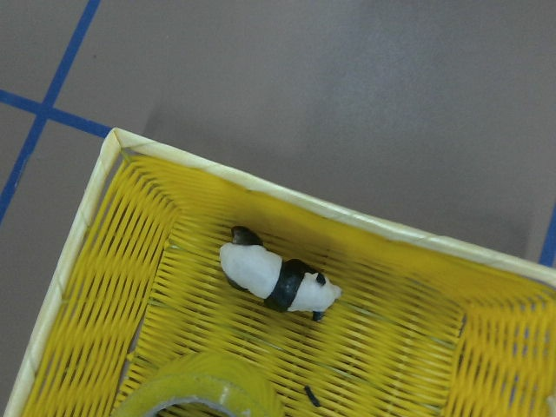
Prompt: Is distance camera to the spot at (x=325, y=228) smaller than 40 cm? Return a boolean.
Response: True

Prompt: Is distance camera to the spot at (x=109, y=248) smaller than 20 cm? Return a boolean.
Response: False

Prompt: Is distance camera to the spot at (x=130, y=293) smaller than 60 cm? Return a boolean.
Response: True

